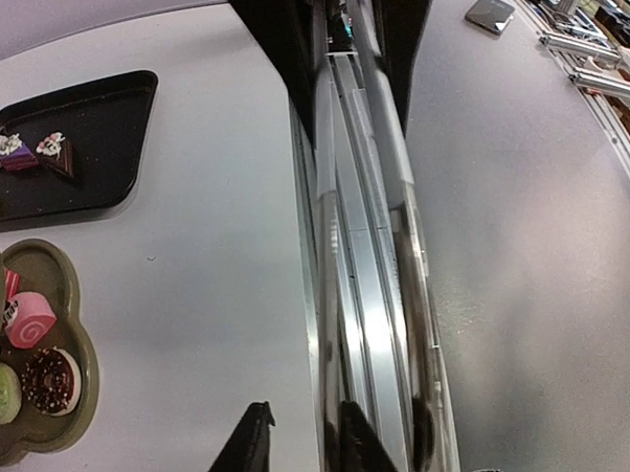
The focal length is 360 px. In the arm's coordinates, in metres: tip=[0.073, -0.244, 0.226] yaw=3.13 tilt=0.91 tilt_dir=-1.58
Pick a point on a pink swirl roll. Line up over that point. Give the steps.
Pink swirl roll: pixel (27, 318)
Where the gripper would land: (304, 407)
Gap right in the picture: about -0.281 m
Gap up in the picture: about 0.053 m
Picture right, in the arm's axes = (cos(yaw), sin(yaw)) = (cos(3.13), sin(3.13)) = (-1.000, 0.012)
Picture up, in the arm's axes = (-sin(yaw), cos(yaw)) = (-0.012, -1.000)
Move = gap right * picture right + gap up * picture up = -0.281 * (-1.000, 0.012) + 0.053 * (-0.012, -1.000) = (0.280, -0.056) m
Target = tip + move = (0.073, -0.244) + (0.280, -0.056) = (0.353, -0.300) m
Distance to move = sqrt(0.280^2 + (-0.056)^2) = 0.286 m
Lined up before the move (within 0.02 m)? 0.286 >= 0.02, so no
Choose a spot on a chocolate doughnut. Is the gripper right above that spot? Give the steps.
Chocolate doughnut: pixel (51, 379)
Where the gripper would land: (304, 407)
Gap right in the picture: about -0.244 m
Gap up in the picture: about -0.002 m
Picture right, in the arm's axes = (cos(yaw), sin(yaw)) = (cos(3.13), sin(3.13)) = (-1.000, 0.012)
Picture up, in the arm's axes = (-sin(yaw), cos(yaw)) = (-0.012, -1.000)
Move = gap right * picture right + gap up * picture up = -0.244 * (-1.000, 0.012) + (-0.002) * (-0.012, -1.000) = (0.244, -0.001) m
Target = tip + move = (0.073, -0.244) + (0.244, -0.001) = (0.317, -0.245) m
Distance to move = sqrt(0.244^2 + (-0.001)^2) = 0.244 m
Lined up (within 0.02 m)? 0.244 >= 0.02, so no
